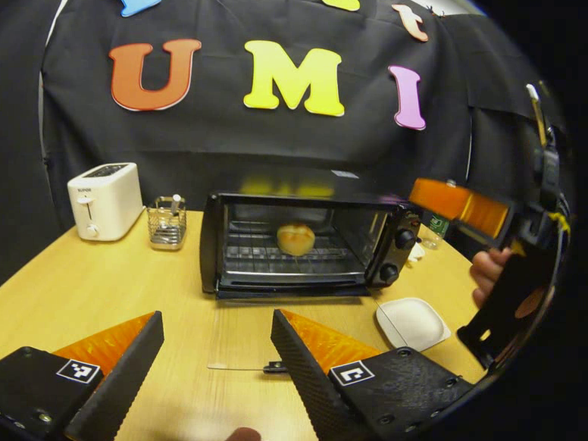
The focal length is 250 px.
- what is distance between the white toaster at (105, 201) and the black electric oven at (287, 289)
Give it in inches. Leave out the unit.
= 15.3
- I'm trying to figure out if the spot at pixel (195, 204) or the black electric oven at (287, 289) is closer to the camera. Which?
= black electric oven at (287, 289)
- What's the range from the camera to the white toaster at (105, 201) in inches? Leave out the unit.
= 14.3
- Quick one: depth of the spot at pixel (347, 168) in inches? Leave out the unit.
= 31.2
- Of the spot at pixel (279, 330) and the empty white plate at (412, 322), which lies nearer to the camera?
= spot at pixel (279, 330)
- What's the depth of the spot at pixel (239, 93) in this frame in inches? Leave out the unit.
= 23.8
